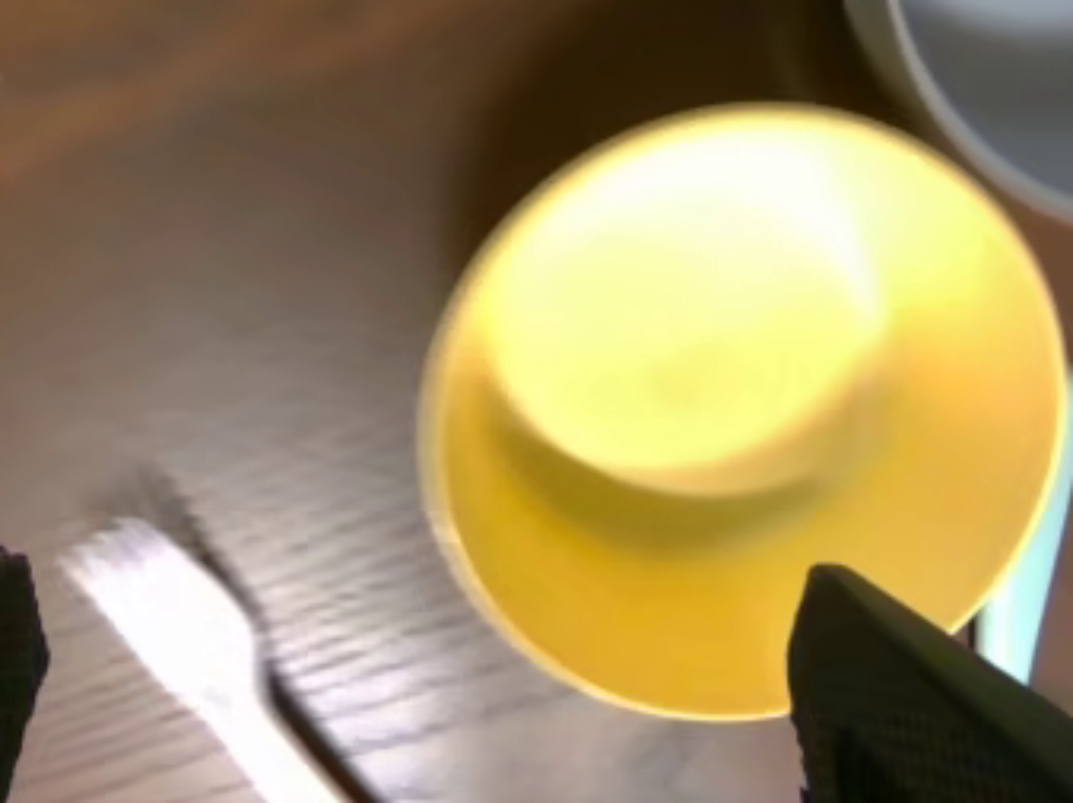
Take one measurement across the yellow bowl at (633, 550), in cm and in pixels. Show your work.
Real span ≈ 12.2 cm
Edge pixels: (447, 549), (1034, 261)
Apparent span = √((1034 - 447)² + (549 - 261)²) = 654 px
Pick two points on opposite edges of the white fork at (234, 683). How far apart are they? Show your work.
Real span ≈ 2.2 cm
Edge pixels: (198, 714), (266, 656)
Apparent span = √((266 - 198)² + (714 - 656)²) = 89 px
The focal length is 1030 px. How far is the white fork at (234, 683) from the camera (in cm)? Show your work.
Depth = focal length · real span / apparent span = 1030 · 2.2 / 89 = 25.5 cm
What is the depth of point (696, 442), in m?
0.23
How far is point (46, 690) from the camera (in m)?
0.25
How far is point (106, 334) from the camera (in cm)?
22.8
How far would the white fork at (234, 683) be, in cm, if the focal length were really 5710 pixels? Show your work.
Depth = focal length · real span / apparent span = 5710 · 2.2 / 89 = 141.1 cm
